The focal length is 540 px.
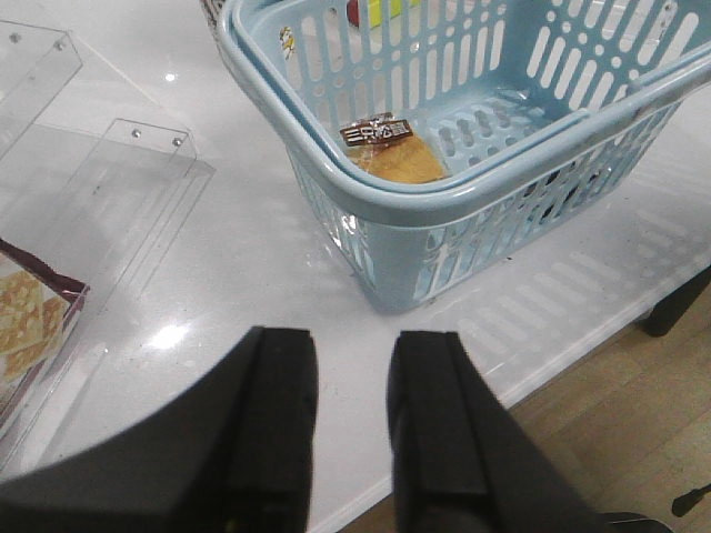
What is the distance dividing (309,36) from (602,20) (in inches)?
9.41

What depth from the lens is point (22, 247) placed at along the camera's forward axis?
48.4cm

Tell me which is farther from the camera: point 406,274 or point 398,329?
point 398,329

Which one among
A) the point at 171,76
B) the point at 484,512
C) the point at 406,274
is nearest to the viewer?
the point at 484,512

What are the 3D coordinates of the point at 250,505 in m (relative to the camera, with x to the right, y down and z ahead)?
(-0.014, 0.035, 0.072)

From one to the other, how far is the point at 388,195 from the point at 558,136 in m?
0.096

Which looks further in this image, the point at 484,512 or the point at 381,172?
the point at 381,172

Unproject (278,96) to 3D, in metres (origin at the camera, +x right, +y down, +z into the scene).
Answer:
(-0.045, -0.084, 0.312)

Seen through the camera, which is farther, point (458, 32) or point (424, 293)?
point (458, 32)

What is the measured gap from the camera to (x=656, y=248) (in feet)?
1.506

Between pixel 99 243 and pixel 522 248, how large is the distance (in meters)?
0.368

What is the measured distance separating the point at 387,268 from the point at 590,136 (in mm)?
147

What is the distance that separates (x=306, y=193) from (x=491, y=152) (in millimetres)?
182

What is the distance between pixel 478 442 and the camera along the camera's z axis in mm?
80

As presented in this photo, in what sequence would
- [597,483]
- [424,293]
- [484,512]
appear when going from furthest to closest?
[597,483]
[424,293]
[484,512]

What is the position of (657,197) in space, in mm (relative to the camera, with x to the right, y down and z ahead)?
(267, -40, 488)

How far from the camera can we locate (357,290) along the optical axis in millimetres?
448

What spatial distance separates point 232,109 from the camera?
57.3 centimetres

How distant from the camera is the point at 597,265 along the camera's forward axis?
0.452 m

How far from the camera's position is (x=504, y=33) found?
1.697 ft

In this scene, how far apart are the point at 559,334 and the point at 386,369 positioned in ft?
0.446

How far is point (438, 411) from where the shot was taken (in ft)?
0.283

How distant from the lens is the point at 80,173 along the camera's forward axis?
53.1 cm
